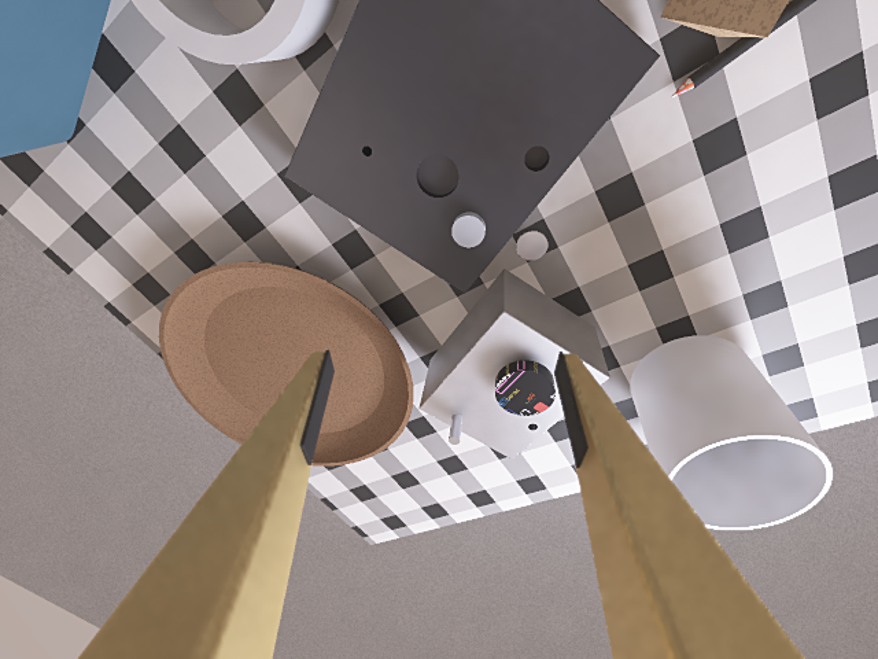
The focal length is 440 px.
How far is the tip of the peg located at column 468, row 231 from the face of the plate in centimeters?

0.7

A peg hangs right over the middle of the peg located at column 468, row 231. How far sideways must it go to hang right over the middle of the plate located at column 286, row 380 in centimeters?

21.2

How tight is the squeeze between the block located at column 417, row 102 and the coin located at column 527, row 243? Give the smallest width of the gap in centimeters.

1.0

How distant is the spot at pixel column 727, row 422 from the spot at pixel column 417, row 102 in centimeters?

25.9

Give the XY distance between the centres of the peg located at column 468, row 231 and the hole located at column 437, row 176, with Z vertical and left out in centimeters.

3.8

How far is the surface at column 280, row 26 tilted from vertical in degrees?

90

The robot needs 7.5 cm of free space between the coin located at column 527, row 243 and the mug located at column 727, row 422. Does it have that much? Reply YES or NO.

YES

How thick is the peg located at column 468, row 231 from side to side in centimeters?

2.1

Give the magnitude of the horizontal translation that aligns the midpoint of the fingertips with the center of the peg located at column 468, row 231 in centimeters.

3.0

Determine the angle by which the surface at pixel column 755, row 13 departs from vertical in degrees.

32

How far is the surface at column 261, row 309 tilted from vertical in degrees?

90

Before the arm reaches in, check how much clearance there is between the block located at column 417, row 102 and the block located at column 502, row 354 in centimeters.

1.7

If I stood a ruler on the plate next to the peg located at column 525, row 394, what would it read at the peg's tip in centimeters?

1.1

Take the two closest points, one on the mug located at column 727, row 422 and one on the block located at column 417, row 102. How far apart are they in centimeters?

15.2

